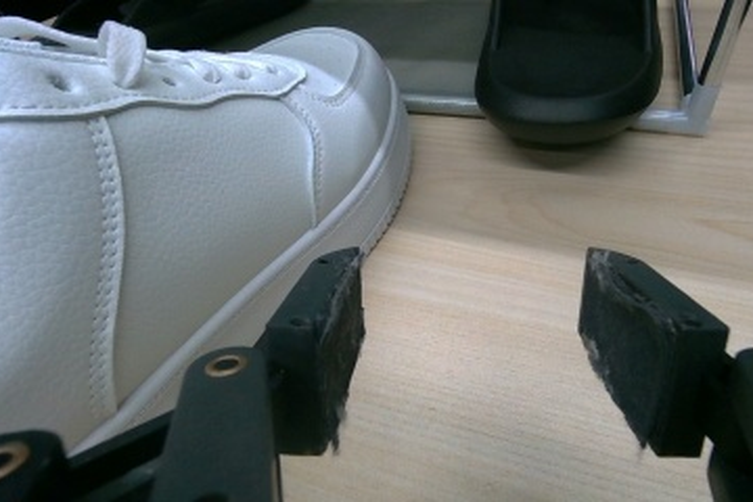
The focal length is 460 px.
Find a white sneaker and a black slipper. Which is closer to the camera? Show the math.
White sneaker: at (193, 168), depth: about 12.4 cm
Black slipper: at (569, 59), depth: about 23.4 cm
Depths: 12.4 < 23.4
Closer: white sneaker
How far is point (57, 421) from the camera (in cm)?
9.8
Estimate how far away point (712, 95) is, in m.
0.219
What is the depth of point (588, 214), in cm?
20.2
